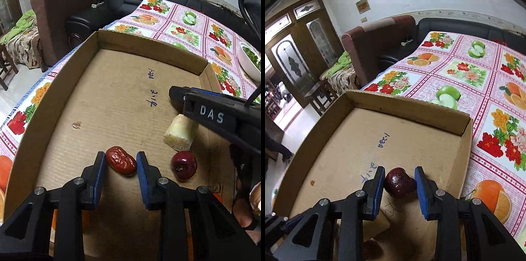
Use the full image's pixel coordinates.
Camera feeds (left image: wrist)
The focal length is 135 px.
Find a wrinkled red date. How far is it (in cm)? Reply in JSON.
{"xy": [120, 163], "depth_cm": 11.1}
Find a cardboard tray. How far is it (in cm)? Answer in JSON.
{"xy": [74, 82], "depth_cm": 16.8}
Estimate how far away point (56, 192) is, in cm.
7.1
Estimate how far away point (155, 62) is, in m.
0.208
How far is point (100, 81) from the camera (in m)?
0.176
